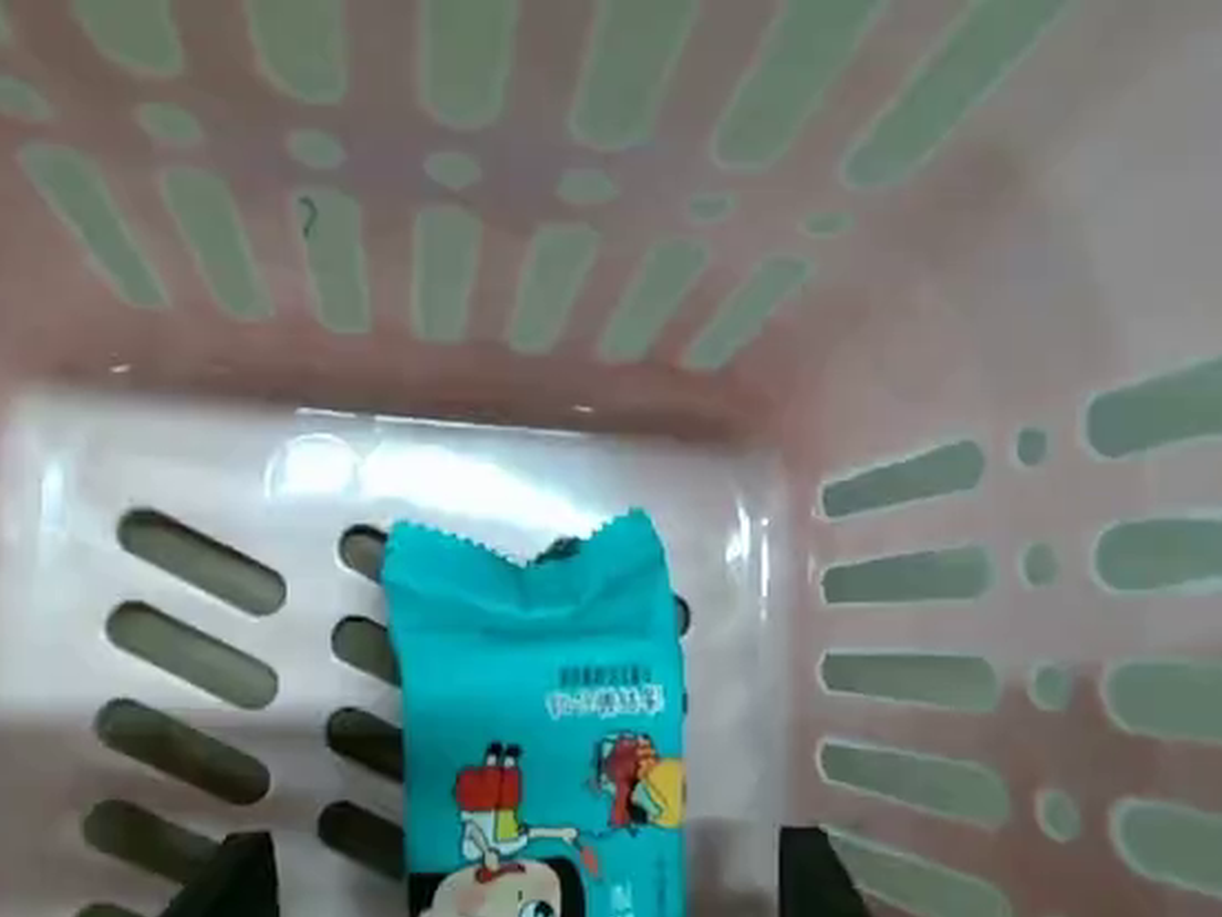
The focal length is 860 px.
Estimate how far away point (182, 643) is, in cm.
16.6
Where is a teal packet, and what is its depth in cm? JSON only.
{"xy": [543, 665], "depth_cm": 14.1}
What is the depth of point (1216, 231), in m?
0.080
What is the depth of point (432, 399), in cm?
17.3
